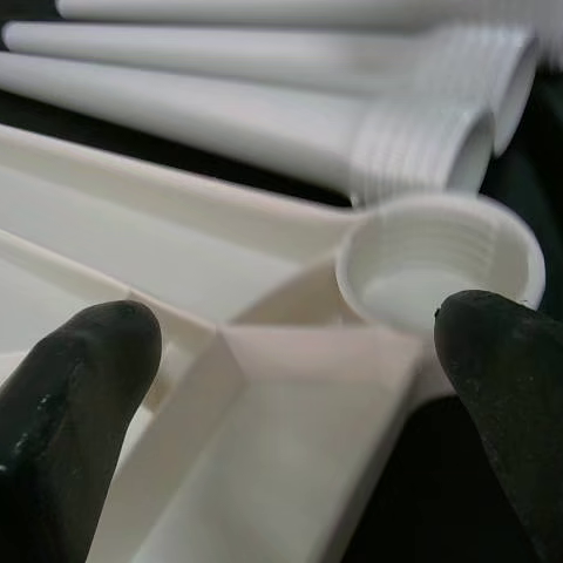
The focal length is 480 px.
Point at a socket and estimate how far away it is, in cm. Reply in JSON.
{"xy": [441, 264], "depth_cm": 15.9}
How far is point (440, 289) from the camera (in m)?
0.156
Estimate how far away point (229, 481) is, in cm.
13.6
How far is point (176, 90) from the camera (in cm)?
25.0
